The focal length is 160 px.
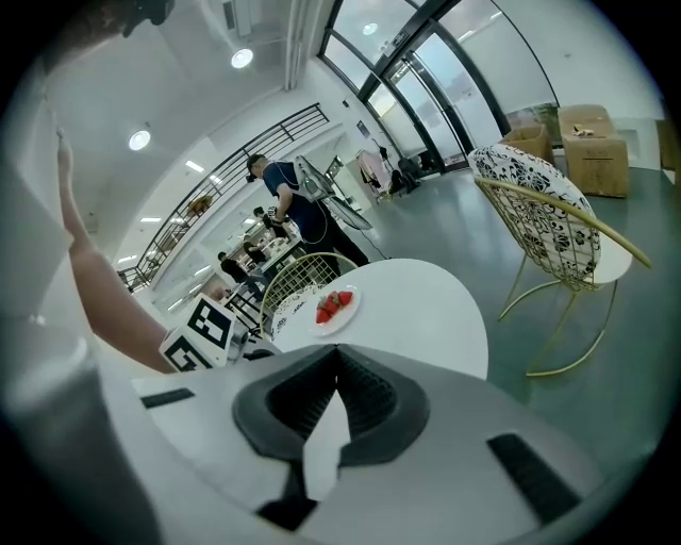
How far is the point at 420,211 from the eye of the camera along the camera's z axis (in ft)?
7.866

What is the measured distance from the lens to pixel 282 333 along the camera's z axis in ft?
1.477

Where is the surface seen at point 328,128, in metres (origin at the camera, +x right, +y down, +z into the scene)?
(-0.313, -3.964, 3.700)

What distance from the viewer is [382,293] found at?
324mm

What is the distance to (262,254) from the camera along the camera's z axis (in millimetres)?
3333

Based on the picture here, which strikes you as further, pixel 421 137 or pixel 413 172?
pixel 413 172

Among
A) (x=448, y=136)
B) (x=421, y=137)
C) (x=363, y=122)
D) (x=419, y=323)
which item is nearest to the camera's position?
(x=419, y=323)

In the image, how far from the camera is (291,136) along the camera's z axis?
12.004 feet

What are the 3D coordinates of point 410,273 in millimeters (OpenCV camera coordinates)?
(147, 10, 318)

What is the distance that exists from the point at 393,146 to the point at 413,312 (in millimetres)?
4702

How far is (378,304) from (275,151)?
511.5 centimetres

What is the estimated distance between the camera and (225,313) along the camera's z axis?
0.605 feet

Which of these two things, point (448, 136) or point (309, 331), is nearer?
point (309, 331)

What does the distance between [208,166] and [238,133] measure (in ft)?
4.158

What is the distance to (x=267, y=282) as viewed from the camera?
193.6 cm

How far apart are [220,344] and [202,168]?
221.70 inches

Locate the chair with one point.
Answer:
(543, 223)

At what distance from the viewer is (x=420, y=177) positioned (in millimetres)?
3433
